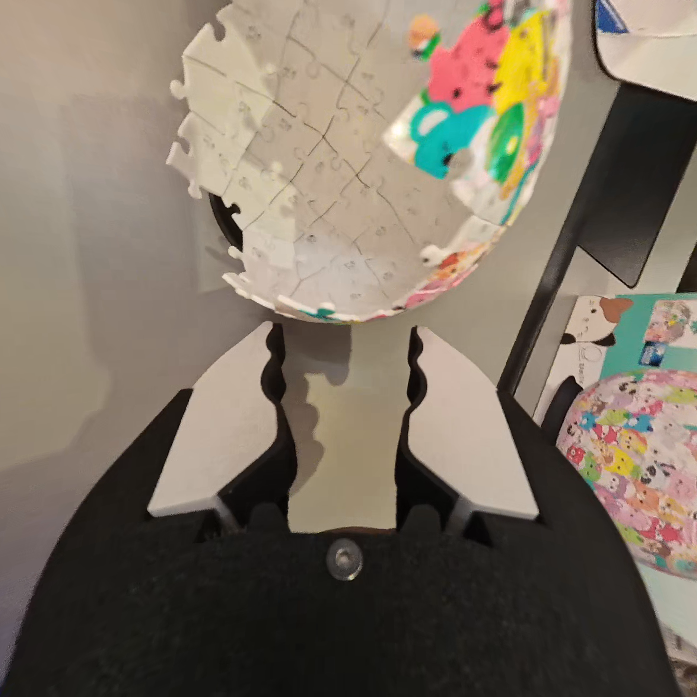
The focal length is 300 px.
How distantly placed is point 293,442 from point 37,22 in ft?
0.650

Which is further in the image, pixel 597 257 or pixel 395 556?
pixel 597 257

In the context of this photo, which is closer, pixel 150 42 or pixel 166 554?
pixel 166 554

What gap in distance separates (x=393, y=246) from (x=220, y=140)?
3.91 inches

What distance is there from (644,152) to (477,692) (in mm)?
391

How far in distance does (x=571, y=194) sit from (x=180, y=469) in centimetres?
31.4

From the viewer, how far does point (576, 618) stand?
0.141ft

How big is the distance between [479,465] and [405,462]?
0.054 ft

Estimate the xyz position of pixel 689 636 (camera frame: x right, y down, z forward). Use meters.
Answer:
(0.176, 0.149, 0.153)

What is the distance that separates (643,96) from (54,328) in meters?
0.443

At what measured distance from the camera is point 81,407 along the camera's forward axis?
5.80 inches

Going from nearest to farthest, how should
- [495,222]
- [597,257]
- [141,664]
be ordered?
[141,664] → [495,222] → [597,257]

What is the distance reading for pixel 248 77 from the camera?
4.73 inches

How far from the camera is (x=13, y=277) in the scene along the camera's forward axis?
0.132 meters

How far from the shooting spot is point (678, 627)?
0.157 meters

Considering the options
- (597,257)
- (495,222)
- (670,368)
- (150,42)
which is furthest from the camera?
(597,257)

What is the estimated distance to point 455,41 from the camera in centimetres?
5.0

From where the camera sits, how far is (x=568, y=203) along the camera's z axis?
0.787 ft

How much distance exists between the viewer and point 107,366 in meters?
0.149

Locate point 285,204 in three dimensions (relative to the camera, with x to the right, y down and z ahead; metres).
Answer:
(-0.031, -0.071, 0.149)

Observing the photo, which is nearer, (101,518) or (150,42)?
(101,518)

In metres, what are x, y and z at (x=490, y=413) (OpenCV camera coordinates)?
(0.039, 0.018, 0.082)

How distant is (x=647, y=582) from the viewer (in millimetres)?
172
